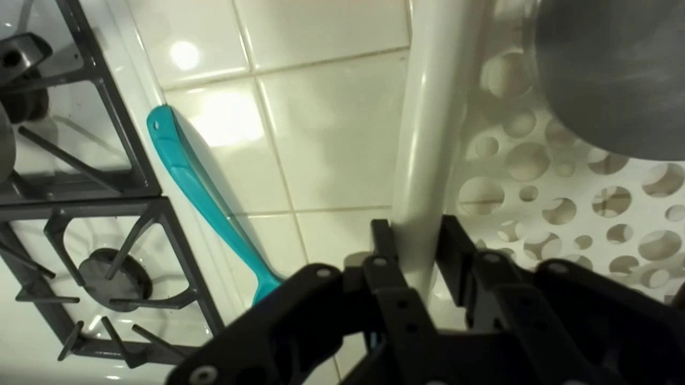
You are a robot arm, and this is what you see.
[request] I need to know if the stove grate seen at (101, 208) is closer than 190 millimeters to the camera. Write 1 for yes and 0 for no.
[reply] 0
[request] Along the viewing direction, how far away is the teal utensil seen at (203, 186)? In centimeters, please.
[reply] 32.1 centimeters
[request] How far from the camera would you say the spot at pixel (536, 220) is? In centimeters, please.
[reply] 25.7 centimeters
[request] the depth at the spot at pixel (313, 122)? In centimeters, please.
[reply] 28.7 centimeters
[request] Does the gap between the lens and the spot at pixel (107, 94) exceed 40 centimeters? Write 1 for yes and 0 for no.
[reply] 0
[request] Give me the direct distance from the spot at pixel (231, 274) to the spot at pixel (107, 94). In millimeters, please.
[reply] 192 millimeters
